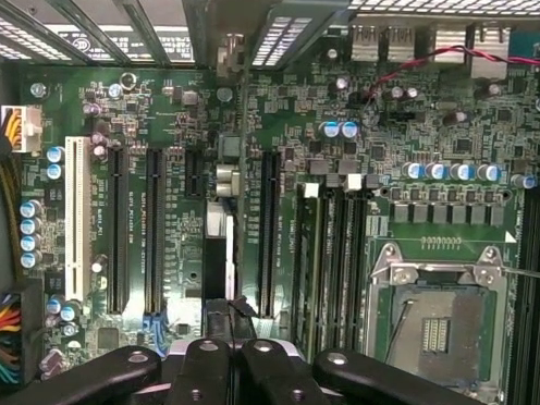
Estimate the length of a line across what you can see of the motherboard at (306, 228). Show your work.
Physical span ≈ 27.1 cm
Endpoints: (23, 218), (521, 236)
Span in pixels = sqrt((521 - 23)^2 + (236 - 218)^2) = 498 px
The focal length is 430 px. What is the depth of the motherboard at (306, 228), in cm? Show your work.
Distance = focal length * physical span / span in pixels = 430 * 27.1 / 498 = 23.4 cm
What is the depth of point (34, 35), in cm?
16.8
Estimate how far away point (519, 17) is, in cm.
18.8
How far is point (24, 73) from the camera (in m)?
0.23
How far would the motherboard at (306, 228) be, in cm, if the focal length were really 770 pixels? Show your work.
Distance = focal length * physical span / span in pixels = 770 * 27.1 / 498 = 41.9 cm
